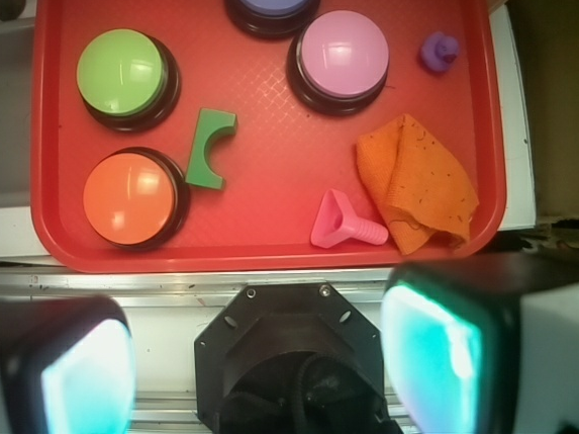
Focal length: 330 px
the pink button located at x=340, y=56 distance from viewpoint (cm) ... 26.7
the orange button located at x=132, y=198–the red tray located at x=55, y=141 distance (cm) ... 11.2
depth to the orange button located at x=132, y=198 (cm) ... 24.9
sensor-to-orange cloth located at x=418, y=183 distance (cm) ... 26.9
the red tray located at x=55, y=141 depth (cm) ... 29.2
the tiny purple duck located at x=439, y=52 width, estimated (cm) ... 3.0
